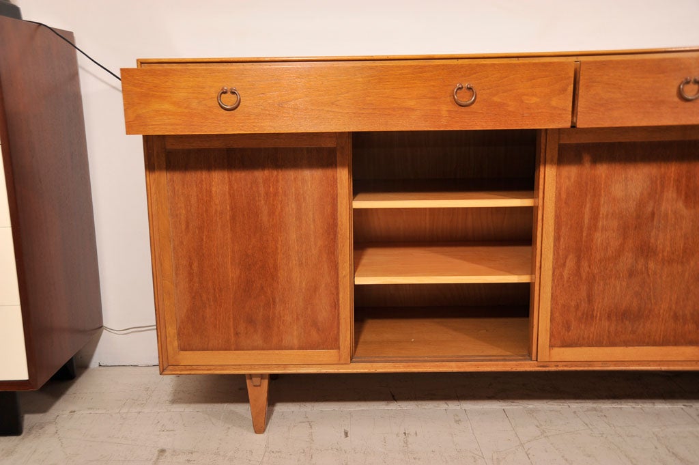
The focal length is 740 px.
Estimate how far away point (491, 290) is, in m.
2.06
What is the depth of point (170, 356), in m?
1.66
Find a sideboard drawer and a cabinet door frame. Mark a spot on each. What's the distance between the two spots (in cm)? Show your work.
Sideboard drawer: at (345, 97), depth ~ 148.4 cm
Cabinet door frame: at (166, 259), depth ~ 161.7 cm
Offset in the image plane ~ 51.2 cm
Depth offset = 161.7 - 148.4 = 13.3 cm
Total distance = sqrt(offset in the image plane**2 + depth offset**2) = sqrt(51.2**2 + 13.3**2) = 52.9 cm
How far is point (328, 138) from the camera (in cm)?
157.7
